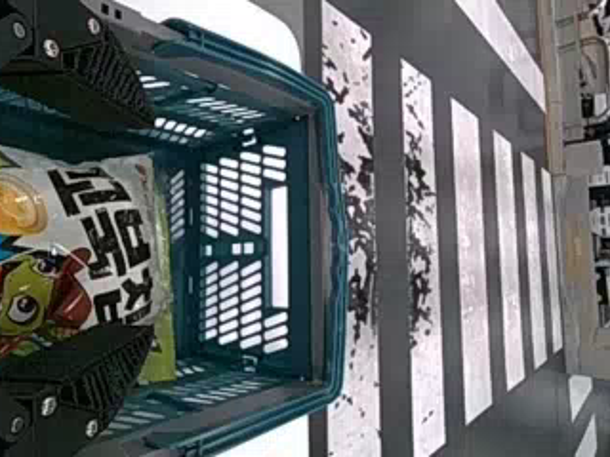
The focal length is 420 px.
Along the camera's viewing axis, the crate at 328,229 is 32.8 cm out.
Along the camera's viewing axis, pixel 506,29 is 428.5 cm out.
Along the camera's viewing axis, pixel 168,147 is 41.2 cm out.
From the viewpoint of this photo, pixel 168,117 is 34.2 cm away.
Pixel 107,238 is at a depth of 27.3 cm.
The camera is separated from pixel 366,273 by 196.4 cm.
